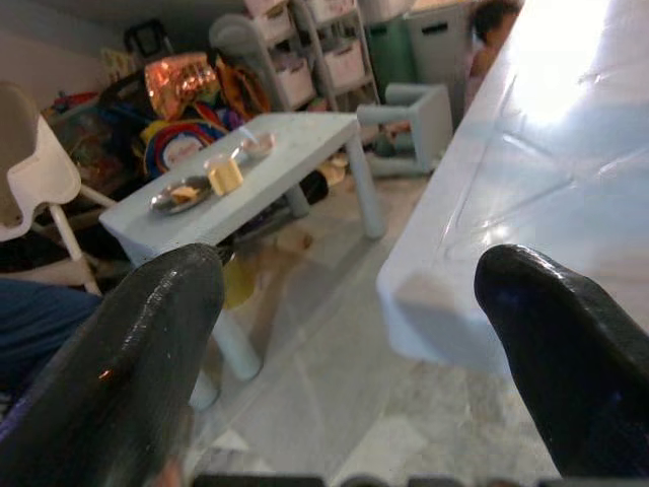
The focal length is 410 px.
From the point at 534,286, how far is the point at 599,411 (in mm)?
25

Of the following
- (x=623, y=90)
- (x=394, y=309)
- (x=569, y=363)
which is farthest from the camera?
(x=623, y=90)

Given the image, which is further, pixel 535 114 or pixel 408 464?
pixel 408 464

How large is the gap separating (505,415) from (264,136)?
937mm

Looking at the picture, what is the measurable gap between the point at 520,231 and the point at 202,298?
0.522 ft

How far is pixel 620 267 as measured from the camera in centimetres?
15.8

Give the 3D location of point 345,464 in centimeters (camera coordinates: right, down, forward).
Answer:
(3.9, 47.5, 88.3)

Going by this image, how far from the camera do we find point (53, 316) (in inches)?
33.61

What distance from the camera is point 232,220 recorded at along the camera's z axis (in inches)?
38.59

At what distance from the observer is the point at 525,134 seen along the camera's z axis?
0.999ft

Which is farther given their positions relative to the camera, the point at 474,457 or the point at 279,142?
the point at 279,142

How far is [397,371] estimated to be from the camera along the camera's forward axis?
1013 millimetres

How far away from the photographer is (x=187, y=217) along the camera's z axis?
1021 millimetres

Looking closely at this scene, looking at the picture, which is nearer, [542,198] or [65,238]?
[542,198]

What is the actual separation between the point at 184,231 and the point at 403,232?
812 mm

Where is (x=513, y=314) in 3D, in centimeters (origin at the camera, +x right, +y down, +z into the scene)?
(4.1, 1.6, 9.0)

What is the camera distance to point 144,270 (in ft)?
0.260

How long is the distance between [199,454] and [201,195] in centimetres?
63.4

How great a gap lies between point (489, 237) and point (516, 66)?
0.310m

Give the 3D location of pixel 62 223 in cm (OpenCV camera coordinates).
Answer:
(-79.0, -5.4, 123.3)

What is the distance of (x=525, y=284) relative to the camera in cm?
8.5

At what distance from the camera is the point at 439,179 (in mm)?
291

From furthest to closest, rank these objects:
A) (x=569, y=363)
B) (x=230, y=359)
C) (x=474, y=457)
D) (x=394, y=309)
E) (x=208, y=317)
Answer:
(x=230, y=359) > (x=474, y=457) > (x=394, y=309) > (x=208, y=317) > (x=569, y=363)
